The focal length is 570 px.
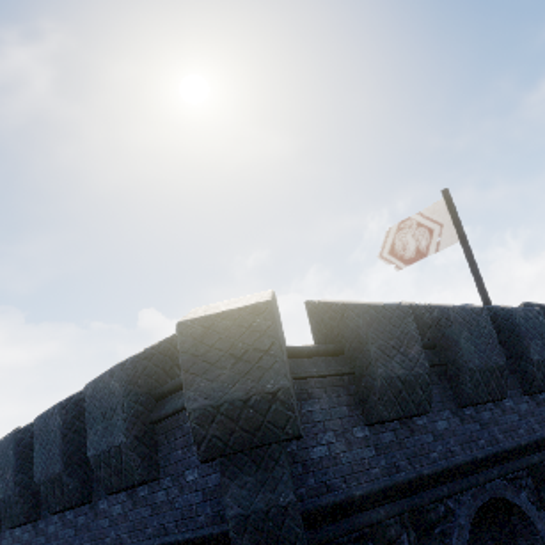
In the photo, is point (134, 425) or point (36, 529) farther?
point (36, 529)

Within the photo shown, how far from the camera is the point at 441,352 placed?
10.9m

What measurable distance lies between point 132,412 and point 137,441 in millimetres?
426

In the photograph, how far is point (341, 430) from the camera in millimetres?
8623

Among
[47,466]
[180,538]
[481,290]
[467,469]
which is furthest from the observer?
[481,290]

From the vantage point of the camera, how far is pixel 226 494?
7.59 meters

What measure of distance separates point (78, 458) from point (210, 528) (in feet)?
13.3

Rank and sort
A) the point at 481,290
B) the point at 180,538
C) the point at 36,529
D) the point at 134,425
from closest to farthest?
1. the point at 180,538
2. the point at 134,425
3. the point at 36,529
4. the point at 481,290

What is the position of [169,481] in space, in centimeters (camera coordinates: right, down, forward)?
(-148, 309, 895)

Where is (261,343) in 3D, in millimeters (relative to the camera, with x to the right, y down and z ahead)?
(-113, 959, 7803)

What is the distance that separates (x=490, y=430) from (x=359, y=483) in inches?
150

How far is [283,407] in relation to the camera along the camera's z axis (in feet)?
25.0

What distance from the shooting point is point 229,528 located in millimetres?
7507

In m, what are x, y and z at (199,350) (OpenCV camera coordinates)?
(-0.95, 1.05, 7.88)

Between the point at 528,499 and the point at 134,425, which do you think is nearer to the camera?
the point at 134,425

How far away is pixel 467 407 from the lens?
10756 mm

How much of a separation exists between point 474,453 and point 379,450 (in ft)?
8.01

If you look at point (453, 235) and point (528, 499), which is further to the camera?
point (453, 235)

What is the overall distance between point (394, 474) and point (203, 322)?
3.81 meters

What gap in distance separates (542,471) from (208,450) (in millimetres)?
7750

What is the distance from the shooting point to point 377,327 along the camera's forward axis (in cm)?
923

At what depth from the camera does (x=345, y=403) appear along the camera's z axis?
887 centimetres

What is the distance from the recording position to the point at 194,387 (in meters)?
7.74
